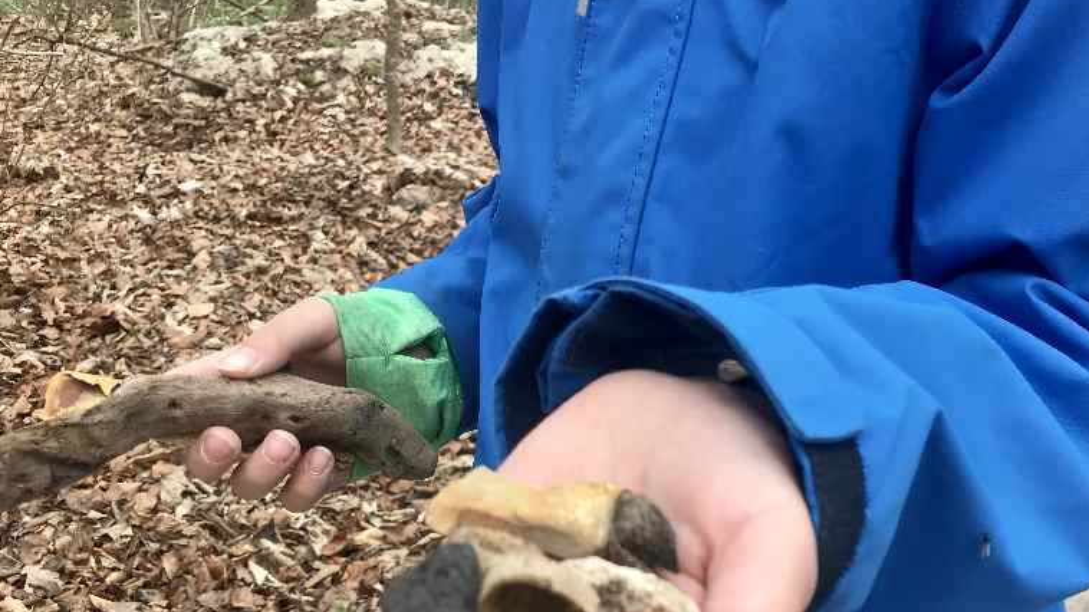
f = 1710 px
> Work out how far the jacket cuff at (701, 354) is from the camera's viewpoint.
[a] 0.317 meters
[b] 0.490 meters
[b] 0.490 meters
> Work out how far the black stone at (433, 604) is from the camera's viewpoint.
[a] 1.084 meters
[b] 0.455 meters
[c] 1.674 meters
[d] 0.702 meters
[b] 0.455 meters
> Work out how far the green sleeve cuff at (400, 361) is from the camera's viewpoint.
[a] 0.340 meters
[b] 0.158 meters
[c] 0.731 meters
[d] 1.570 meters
[c] 0.731 meters
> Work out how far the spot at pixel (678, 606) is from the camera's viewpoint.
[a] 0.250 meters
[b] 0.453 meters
[b] 0.453 meters
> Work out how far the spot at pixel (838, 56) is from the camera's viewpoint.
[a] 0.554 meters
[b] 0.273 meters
[a] 0.554 meters
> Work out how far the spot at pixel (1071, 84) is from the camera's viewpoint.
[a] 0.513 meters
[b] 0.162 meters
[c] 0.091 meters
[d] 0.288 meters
[a] 0.513 meters
